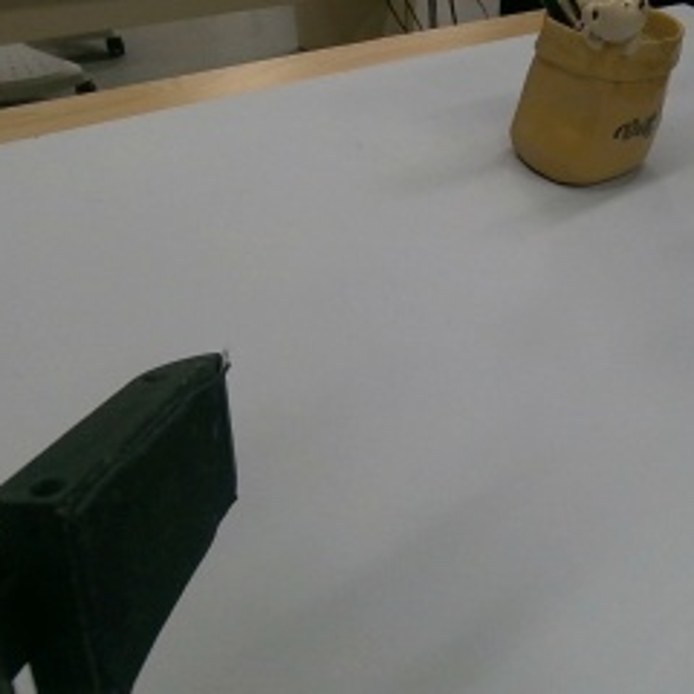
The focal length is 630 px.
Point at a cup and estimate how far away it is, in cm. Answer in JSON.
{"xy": [597, 93], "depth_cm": 31.6}
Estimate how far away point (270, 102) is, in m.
0.403
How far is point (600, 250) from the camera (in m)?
0.310
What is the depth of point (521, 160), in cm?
37.0
